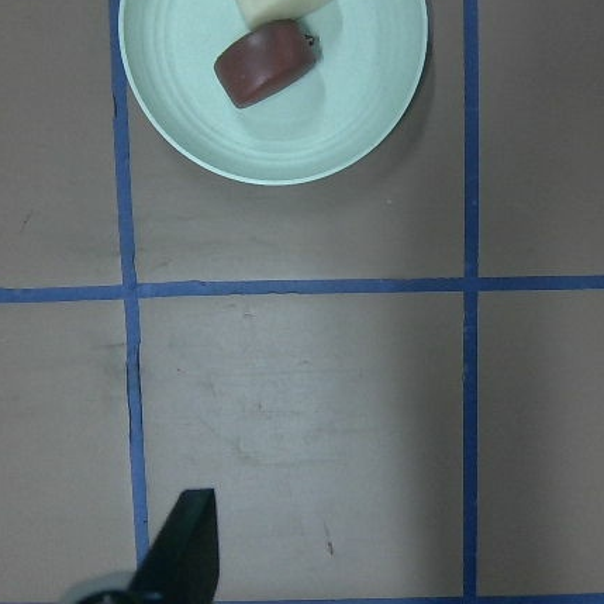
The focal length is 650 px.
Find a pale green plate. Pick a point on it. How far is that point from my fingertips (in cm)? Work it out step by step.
Where the fingertips would meet: at (411, 502), depth ≈ 16.0 cm
Pale green plate: at (306, 133), depth ≈ 44.9 cm
Ahead = object depth - fingertip depth = 44.9 - 16.0 = 28.9 cm
Right of the fingertips ≈ -5.1 cm
Down from the fingertips ≈ -14.9 cm
Distance = √(ahead² + right² + down²) = √(28.9² + (-5.1)² + (-14.9)²) = 32.9 cm
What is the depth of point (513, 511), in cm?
47.8
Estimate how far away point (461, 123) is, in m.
0.451
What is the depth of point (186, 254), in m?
0.459
